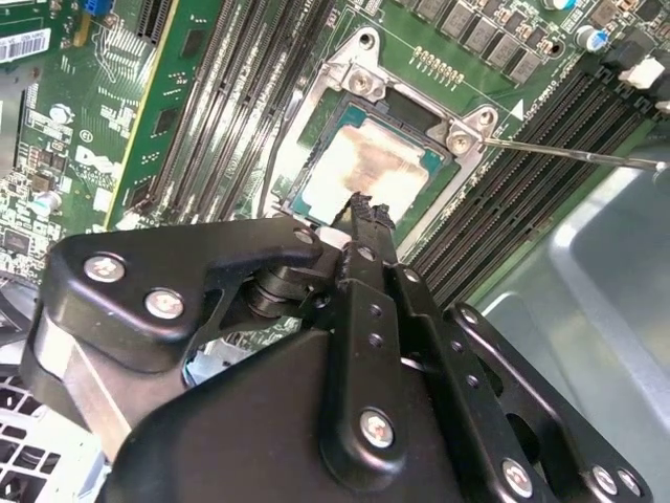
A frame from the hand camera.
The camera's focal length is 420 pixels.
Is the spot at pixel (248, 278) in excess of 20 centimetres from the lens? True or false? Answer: false
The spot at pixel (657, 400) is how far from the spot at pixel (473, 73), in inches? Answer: 5 inches
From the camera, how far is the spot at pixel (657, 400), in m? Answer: 0.13 metres
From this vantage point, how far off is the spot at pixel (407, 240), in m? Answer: 0.20 metres
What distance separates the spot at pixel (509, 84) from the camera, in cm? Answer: 16 centimetres
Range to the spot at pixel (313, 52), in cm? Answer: 15 centimetres
